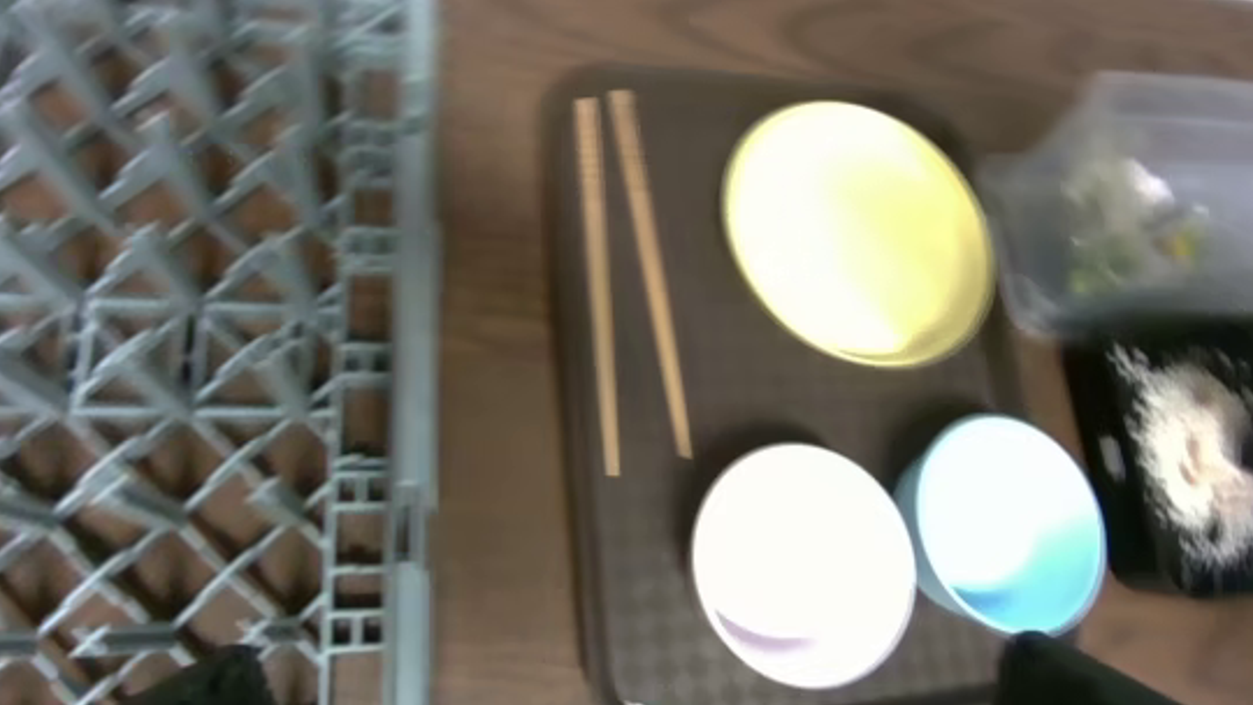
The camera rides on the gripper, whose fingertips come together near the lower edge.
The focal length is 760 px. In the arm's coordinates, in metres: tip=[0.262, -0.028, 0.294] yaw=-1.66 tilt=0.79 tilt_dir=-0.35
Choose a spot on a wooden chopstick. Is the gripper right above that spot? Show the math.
Wooden chopstick: pixel (623, 100)
Spot straight below the gripper: (465, 654)
Offset right in the picture ≈ 0.075 m
Offset up in the picture ≈ 0.335 m
Picture right, in the arm's axes = (cos(yaw), sin(yaw)) = (cos(-1.66), sin(-1.66)) = (-0.089, -0.996)
Picture up, in the arm's axes = (-sin(yaw), cos(yaw)) = (0.996, -0.089)
Move = offset right × picture right + offset up × picture up = 0.075 × (-0.089, -0.996) + 0.335 × (0.996, -0.089) = (0.327, -0.105) m
Goal = tip + move = (0.262, -0.028) + (0.327, -0.105) = (0.589, -0.133) m
Length of the move = √(0.327² + (-0.105)²) = 0.343 m
Lined up (within 0.02 m)? 0.343 ≥ 0.02, so no
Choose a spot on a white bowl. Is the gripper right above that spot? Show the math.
White bowl: pixel (804, 550)
Spot straight below the gripper: (465, 654)
Offset right in the picture ≈ 0.183 m
Offset up in the picture ≈ 0.056 m
Picture right, in the arm's axes = (cos(yaw), sin(yaw)) = (cos(-1.66), sin(-1.66)) = (-0.089, -0.996)
Picture up, in the arm's axes = (-sin(yaw), cos(yaw)) = (0.996, -0.089)
Move = offset right × picture right + offset up × picture up = 0.183 × (-0.089, -0.996) + 0.056 × (0.996, -0.089) = (0.039, -0.187) m
Goal = tip + move = (0.262, -0.028) + (0.039, -0.187) = (0.301, -0.215) m
Length of the move = √(0.039² + (-0.187)²) = 0.191 m
Lined up (within 0.02 m)? 0.191 ≥ 0.02, so no
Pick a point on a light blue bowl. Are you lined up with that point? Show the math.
Light blue bowl: pixel (994, 495)
Spot straight below the gripper: (465, 654)
Offset right in the picture ≈ 0.309 m
Offset up in the picture ≈ 0.093 m
Picture right, in the arm's axes = (cos(yaw), sin(yaw)) = (cos(-1.66), sin(-1.66)) = (-0.089, -0.996)
Picture up, in the arm's axes = (-sin(yaw), cos(yaw)) = (0.996, -0.089)
Move = offset right × picture right + offset up × picture up = 0.309 × (-0.089, -0.996) + 0.093 × (0.996, -0.089) = (0.065, -0.316) m
Goal = tip + move = (0.262, -0.028) + (0.065, -0.316) = (0.327, -0.344) m
Length of the move = √(0.065² + (-0.316)²) = 0.323 m
Lined up (within 0.02 m)? 0.323 ≥ 0.02, so no
